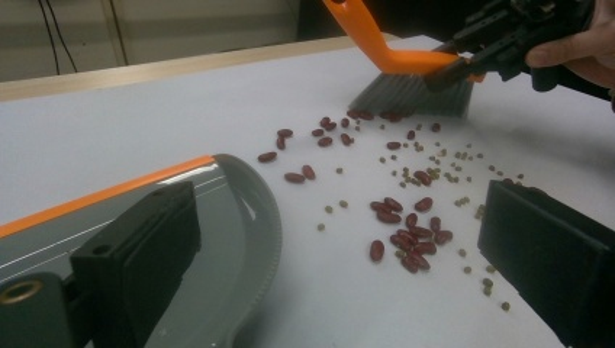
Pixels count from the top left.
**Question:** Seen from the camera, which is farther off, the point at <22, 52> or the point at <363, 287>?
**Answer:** the point at <22, 52>

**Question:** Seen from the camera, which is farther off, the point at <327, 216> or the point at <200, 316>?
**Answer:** the point at <327, 216>

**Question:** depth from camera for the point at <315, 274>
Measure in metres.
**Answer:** 0.187 m

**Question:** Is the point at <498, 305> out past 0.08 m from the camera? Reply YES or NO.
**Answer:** YES

